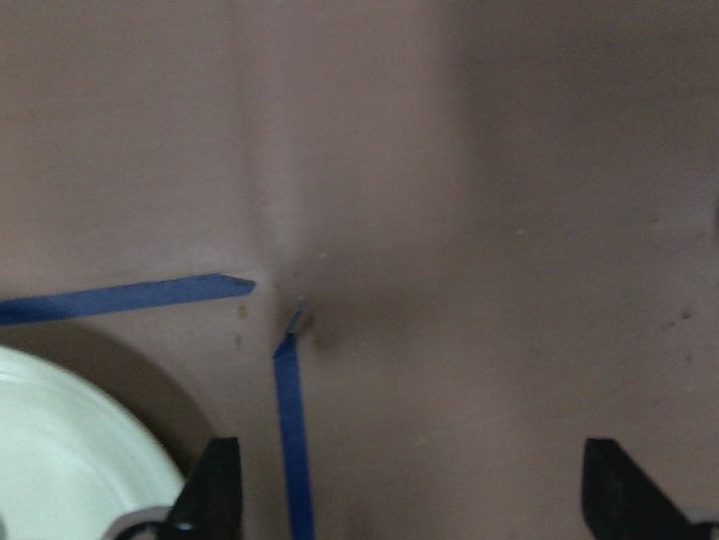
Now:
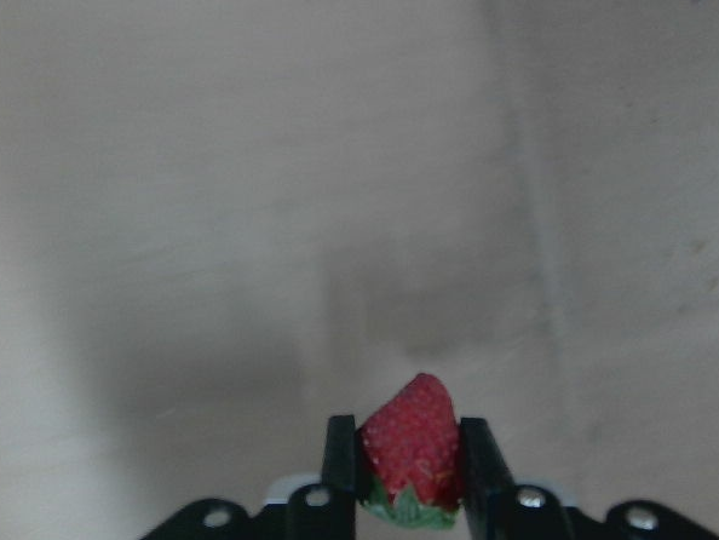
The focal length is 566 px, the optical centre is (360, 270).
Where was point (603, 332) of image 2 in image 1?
out of view
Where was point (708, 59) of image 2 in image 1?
out of view
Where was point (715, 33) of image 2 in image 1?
out of view
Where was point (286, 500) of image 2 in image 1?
on the gripper
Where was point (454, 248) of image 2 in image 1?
out of view
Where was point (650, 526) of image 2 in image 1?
on the gripper
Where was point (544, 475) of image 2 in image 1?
out of view
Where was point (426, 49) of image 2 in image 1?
out of view
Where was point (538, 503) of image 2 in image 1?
on the gripper
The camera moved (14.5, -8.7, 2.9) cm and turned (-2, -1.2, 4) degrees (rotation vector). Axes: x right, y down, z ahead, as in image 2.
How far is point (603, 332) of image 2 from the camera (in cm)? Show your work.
In image 1: out of view, so can't triangulate
Depth by eye ≈ 18.3 cm
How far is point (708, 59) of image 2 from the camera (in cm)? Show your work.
In image 1: out of view, so can't triangulate
Depth by eye ≈ 16.7 cm
